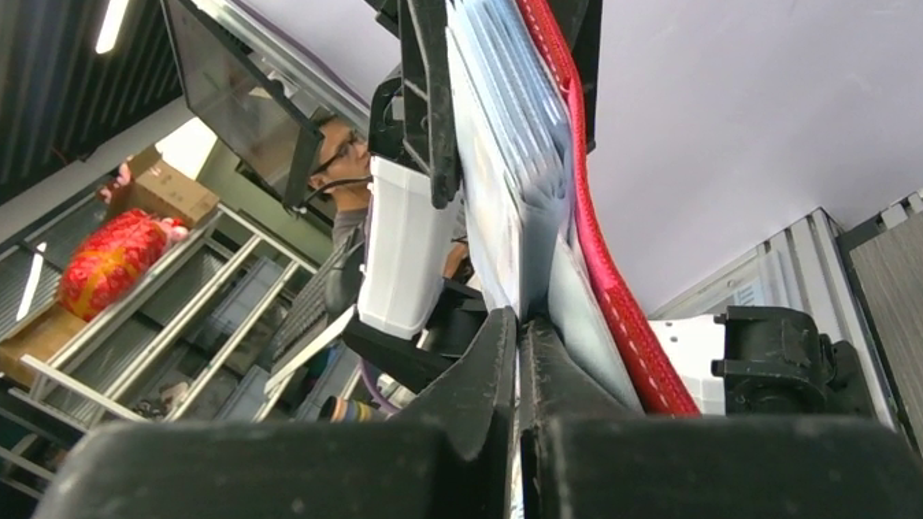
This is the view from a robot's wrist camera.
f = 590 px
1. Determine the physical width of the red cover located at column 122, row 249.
36.1 cm
